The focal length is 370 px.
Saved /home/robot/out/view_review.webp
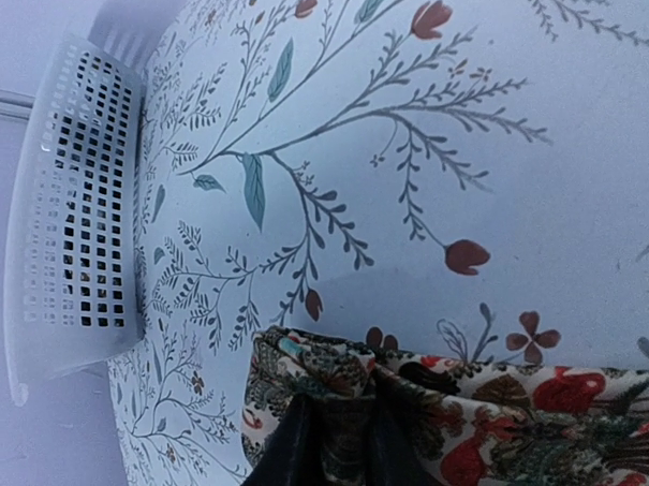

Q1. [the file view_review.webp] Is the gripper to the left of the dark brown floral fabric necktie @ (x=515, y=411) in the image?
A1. yep

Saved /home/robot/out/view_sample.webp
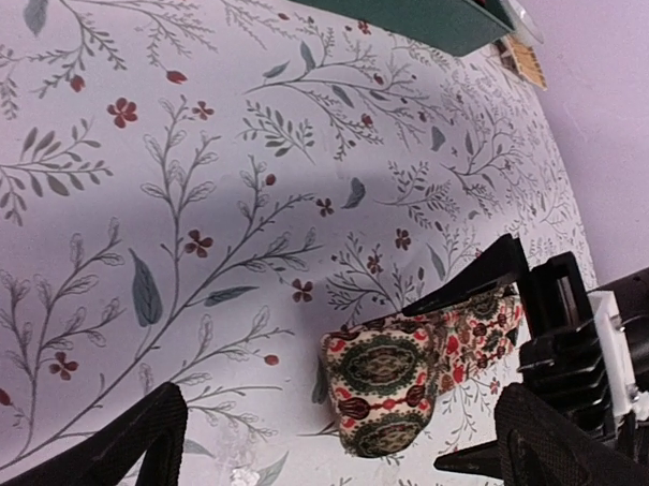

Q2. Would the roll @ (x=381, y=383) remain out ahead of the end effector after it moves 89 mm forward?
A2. nope

